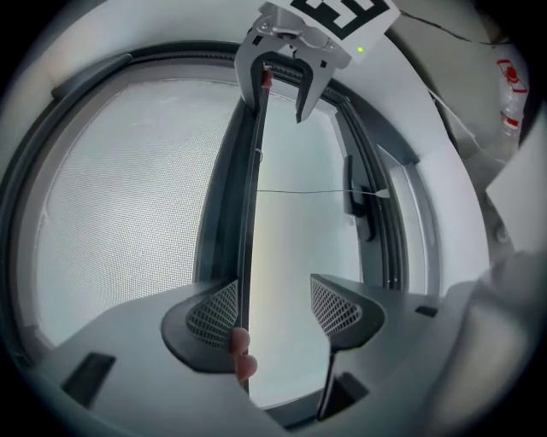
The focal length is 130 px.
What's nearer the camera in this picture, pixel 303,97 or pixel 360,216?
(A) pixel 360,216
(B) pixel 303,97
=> B
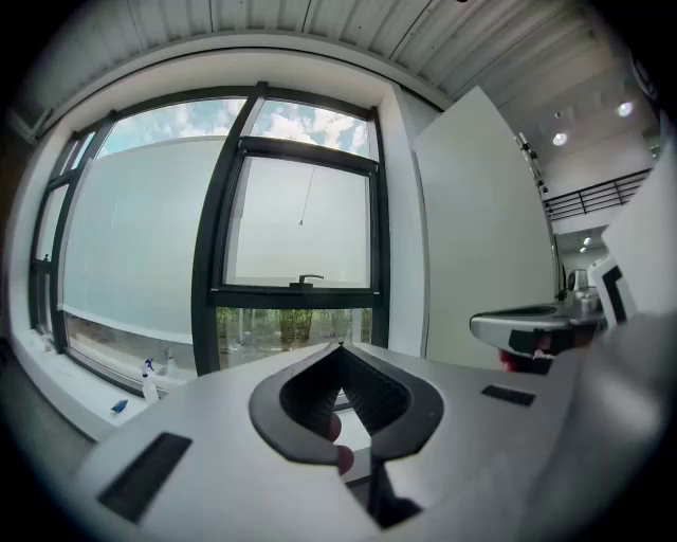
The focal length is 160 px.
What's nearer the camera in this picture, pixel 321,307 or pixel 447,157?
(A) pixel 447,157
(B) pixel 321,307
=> A
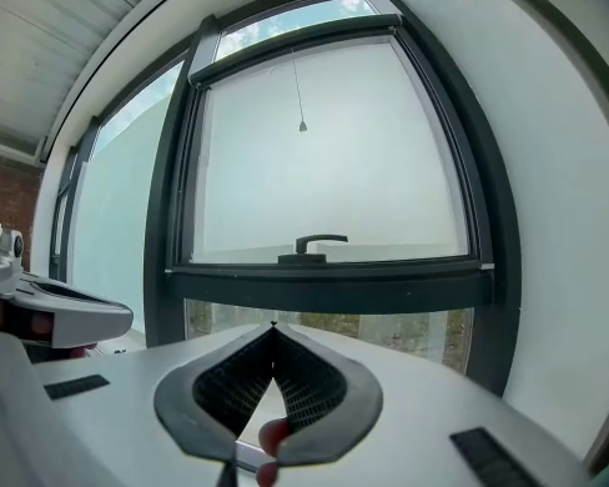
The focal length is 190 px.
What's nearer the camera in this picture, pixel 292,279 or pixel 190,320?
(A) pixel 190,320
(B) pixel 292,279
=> B
